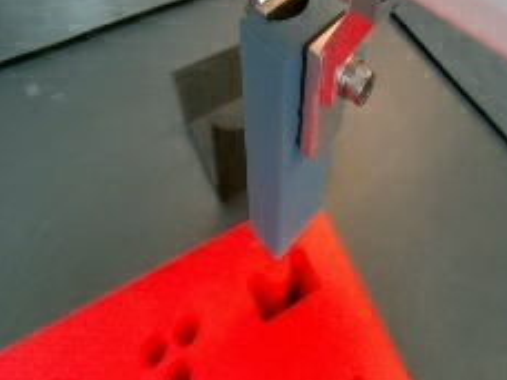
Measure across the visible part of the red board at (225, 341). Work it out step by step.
Real size ≈ 22.1 cm
Edge pixels: (25, 341), (390, 341)
Size in pixels = 390 − 25 = 365 px
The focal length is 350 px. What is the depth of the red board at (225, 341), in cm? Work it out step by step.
Depth = focal length × real size ÷ size in pixels = 350 × 22.1 ÷ 365 = 21.2 cm
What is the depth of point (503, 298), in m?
0.287
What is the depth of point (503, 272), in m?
0.298
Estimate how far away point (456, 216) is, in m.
0.322
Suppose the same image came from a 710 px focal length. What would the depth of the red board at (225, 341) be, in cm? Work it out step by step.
Depth = focal length × real size ÷ size in pixels = 710 × 22.1 ÷ 365 = 43.0 cm
